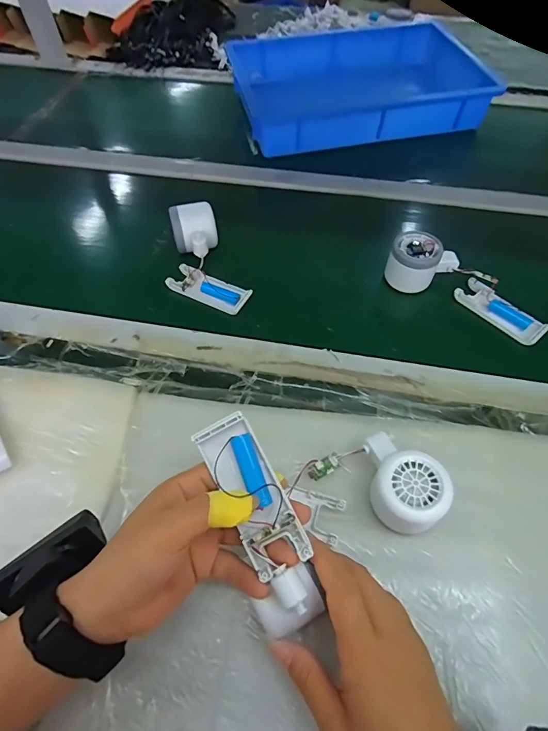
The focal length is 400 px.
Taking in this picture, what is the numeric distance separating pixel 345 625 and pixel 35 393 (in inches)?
13.96

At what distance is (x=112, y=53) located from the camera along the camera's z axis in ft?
2.92

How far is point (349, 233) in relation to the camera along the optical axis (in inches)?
23.20

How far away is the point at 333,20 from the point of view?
866 mm

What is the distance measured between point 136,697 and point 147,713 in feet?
0.04

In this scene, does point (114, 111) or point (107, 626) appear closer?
point (107, 626)

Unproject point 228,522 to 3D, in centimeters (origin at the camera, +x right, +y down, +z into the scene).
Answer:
(-2.7, 9.4, 23.9)

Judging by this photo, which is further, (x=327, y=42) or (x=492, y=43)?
(x=492, y=43)

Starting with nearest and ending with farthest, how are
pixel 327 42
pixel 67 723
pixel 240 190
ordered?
1. pixel 67 723
2. pixel 240 190
3. pixel 327 42

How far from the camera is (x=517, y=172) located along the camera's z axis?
0.70 m

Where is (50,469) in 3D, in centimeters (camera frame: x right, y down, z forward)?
(-20.2, 9.4, 36.2)

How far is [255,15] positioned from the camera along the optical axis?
1013 millimetres

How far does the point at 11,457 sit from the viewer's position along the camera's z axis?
36.5 cm

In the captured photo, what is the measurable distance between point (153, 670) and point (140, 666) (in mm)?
11

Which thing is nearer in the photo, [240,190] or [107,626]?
[107,626]

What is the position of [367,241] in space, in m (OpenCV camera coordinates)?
(0.134, -0.177, 0.574)

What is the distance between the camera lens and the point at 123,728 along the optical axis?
0.28 metres

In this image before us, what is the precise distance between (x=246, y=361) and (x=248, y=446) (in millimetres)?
182

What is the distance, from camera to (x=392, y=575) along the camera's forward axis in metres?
0.32

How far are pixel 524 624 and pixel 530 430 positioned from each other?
16.6 cm

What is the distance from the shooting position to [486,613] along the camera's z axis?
1.001 ft

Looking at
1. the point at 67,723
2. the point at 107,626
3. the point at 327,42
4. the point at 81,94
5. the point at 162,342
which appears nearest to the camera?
the point at 107,626

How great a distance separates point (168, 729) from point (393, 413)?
308 millimetres
